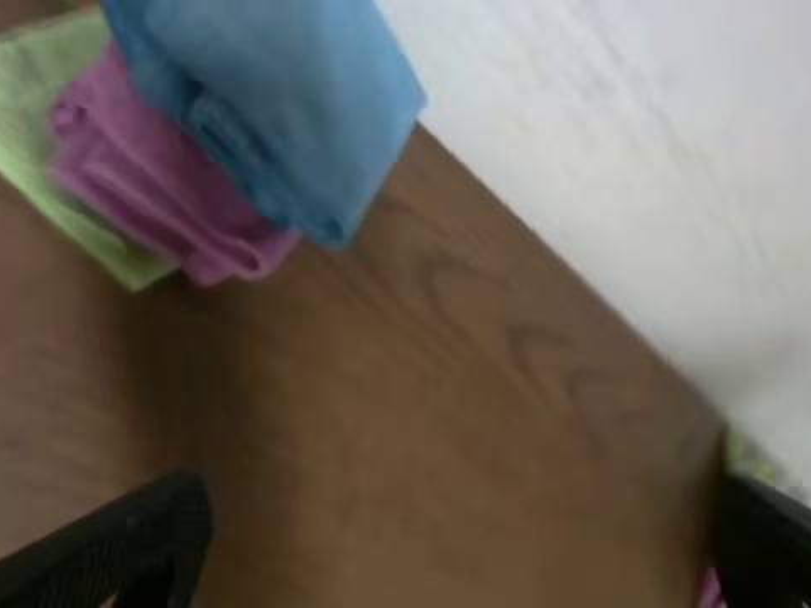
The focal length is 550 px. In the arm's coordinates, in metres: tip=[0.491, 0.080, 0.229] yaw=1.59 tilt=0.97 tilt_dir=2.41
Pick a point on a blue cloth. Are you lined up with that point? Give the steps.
Blue cloth: pixel (279, 76)
Where the gripper would land if lowered vertically: (98, 440)
Gap right in the picture ~ 0.030 m
Gap up in the picture ~ 0.160 m
Picture right, in the arm's axes = (cos(yaw), sin(yaw)) = (cos(1.59), sin(1.59)) = (-0.019, 1.000)
Picture up, in the arm's axes = (-sin(yaw), cos(yaw)) = (-1.000, -0.019)
Move = gap right * picture right + gap up * picture up = 0.030 * (-0.019, 1.000) + 0.160 * (-1.000, -0.019) = (-0.161, 0.027) m
Target = tip + move = (0.491, 0.080) + (-0.161, 0.027) = (0.330, 0.107) m
Length of the move = sqrt((-0.161)**2 + 0.027**2) = 0.163 m
Lined up (within 0.02 m)? 0.163 >= 0.02, so no
